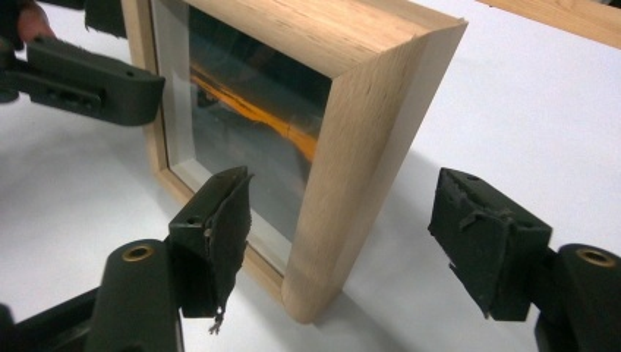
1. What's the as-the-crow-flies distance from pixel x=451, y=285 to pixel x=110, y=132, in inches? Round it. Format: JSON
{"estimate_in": 9}
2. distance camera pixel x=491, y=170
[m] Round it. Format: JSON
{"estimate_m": 0.18}
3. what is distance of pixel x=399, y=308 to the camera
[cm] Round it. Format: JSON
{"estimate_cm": 14}
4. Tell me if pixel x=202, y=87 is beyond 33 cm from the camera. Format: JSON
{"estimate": false}
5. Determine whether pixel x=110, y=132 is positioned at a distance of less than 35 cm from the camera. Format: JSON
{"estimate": true}
